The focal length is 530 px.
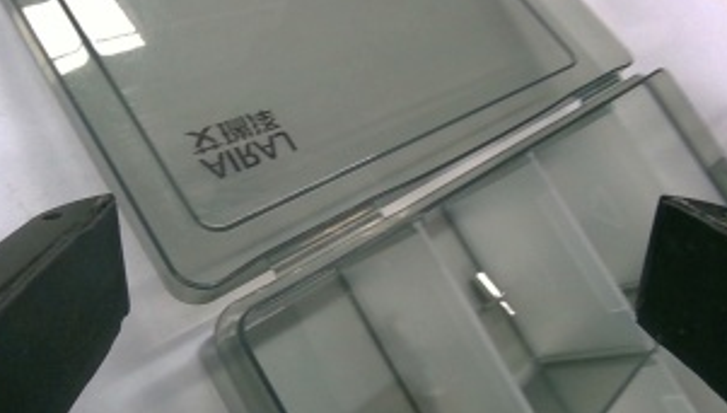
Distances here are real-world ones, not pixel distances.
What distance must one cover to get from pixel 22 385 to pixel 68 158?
86 mm

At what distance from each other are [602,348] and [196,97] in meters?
0.140

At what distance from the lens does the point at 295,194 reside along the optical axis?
5.74 inches

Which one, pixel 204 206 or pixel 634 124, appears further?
pixel 634 124

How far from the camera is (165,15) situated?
0.156m

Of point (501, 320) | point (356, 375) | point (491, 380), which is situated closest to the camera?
point (491, 380)

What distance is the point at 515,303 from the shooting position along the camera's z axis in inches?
6.92

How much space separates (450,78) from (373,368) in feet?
0.386

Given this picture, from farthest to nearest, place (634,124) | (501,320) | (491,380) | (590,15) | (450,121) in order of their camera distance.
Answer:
(590,15) → (634,124) → (450,121) → (501,320) → (491,380)

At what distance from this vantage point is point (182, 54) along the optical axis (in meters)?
0.155

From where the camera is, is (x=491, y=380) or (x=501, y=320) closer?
(x=491, y=380)

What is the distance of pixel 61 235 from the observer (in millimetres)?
68

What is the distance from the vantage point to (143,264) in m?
0.129

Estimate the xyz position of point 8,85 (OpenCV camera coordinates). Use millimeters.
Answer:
(-91, -31, 127)

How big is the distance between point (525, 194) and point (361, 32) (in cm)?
8.7

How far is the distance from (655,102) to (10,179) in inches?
8.69

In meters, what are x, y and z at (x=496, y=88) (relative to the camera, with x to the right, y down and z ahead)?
(0.055, -0.049, 0.221)

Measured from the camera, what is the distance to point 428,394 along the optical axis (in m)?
0.145

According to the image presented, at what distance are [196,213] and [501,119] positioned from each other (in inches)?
5.22

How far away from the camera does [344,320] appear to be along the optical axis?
15.1 cm

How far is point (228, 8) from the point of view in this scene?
0.169m

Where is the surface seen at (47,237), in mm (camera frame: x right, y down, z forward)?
(-43, 4, 67)

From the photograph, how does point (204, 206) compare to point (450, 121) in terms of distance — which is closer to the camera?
point (204, 206)
